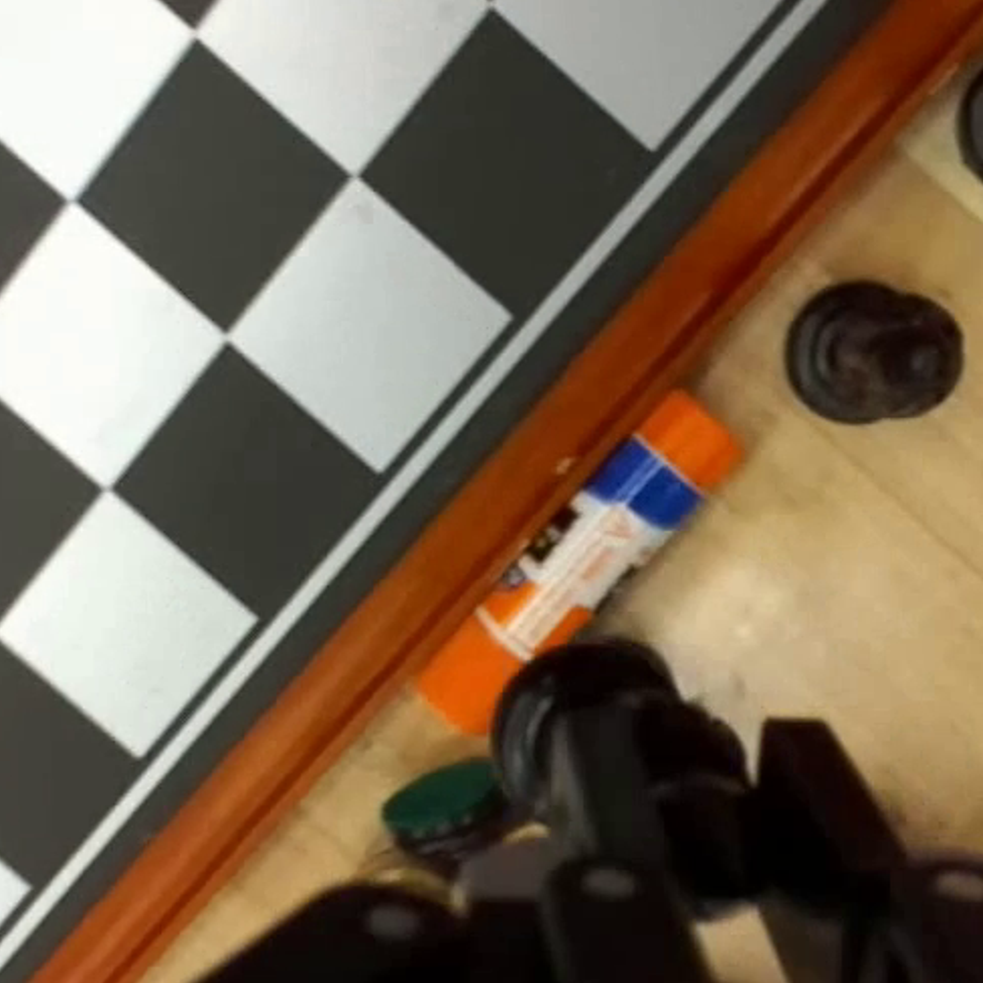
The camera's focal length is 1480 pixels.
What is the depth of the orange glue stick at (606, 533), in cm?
29.3
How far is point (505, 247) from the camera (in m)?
0.282
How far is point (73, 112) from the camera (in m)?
0.285
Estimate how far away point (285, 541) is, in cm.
29.8
